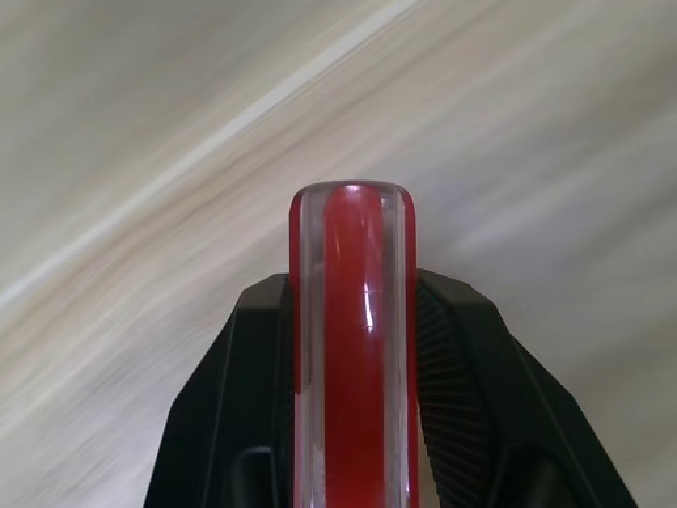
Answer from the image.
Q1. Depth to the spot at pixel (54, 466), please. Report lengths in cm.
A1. 14

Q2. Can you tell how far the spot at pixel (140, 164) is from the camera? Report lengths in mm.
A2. 143

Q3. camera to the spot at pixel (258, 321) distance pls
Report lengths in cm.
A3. 8

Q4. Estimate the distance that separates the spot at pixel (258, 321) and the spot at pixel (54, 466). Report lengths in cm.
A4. 10

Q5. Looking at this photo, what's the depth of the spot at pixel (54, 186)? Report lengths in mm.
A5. 146

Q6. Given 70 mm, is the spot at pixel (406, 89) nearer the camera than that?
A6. no

